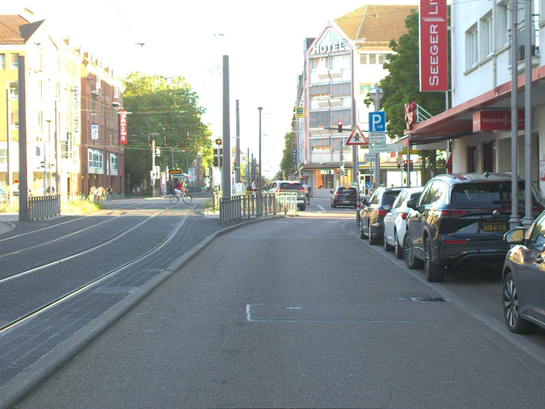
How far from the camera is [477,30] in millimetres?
40484

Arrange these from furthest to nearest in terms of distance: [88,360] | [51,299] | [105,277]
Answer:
[105,277] > [51,299] > [88,360]

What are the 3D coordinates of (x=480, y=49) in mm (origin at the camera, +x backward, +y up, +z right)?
(-40654, 5377, 7254)

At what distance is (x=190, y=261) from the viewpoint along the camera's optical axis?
22.2 m

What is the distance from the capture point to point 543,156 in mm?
31644

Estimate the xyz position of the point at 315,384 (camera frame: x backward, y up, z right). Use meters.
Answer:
(-9.02, -1.38, 0.33)

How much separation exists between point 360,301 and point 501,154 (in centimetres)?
2337

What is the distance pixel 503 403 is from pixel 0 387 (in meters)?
3.60

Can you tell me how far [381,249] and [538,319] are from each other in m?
16.4

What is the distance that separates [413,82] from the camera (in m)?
64.7

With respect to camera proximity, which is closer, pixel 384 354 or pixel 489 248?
pixel 384 354

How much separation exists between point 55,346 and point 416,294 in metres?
7.07

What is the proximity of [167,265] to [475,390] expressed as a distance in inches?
503

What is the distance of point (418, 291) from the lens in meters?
16.8

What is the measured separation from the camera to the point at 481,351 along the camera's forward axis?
10.9 metres

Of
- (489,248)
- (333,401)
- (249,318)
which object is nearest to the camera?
(333,401)

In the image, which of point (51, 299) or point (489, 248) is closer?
point (51, 299)

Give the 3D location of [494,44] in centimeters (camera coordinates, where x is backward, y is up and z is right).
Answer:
(-3766, 514, 718)

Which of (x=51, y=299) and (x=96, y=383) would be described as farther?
(x=51, y=299)

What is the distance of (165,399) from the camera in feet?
27.5

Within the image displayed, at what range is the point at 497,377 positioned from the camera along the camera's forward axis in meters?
9.38

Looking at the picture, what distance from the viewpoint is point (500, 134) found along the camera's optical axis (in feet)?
118

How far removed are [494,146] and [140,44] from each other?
11.8 metres
